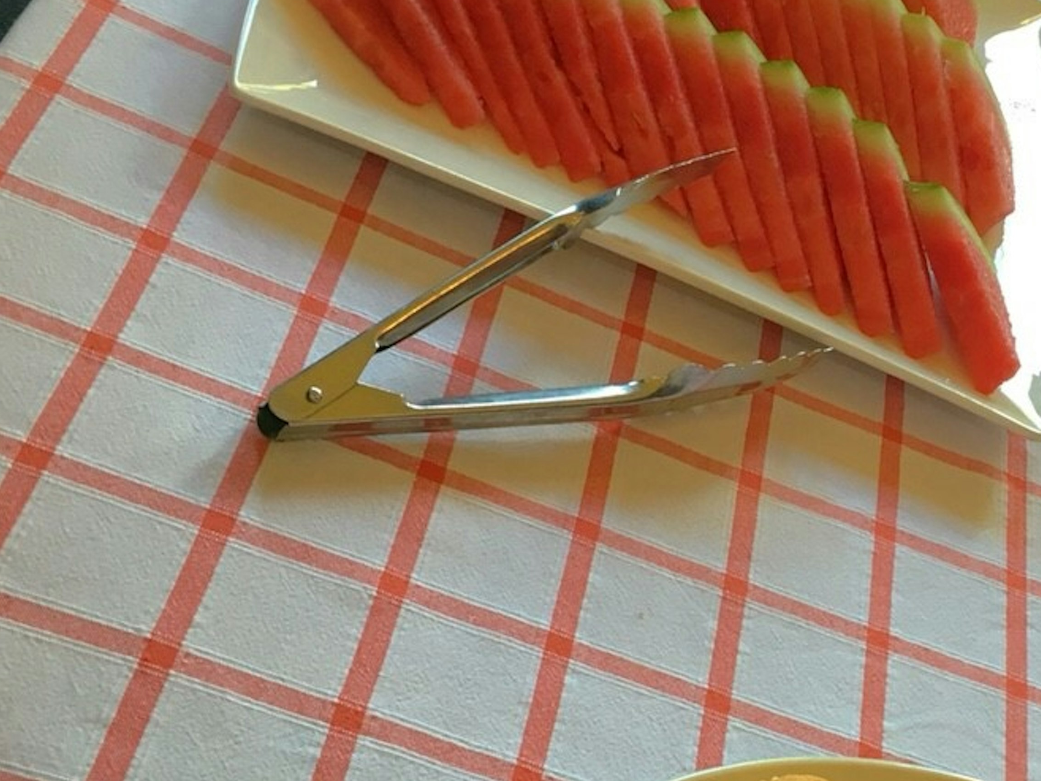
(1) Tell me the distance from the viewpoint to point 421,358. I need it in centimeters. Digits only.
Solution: 77.6
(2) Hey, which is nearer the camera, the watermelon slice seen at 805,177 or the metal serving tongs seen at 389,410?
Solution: metal serving tongs
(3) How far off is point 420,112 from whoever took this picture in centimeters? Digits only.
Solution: 81.8
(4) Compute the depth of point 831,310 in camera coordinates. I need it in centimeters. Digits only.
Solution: 84.6
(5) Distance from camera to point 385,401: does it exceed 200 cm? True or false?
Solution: false
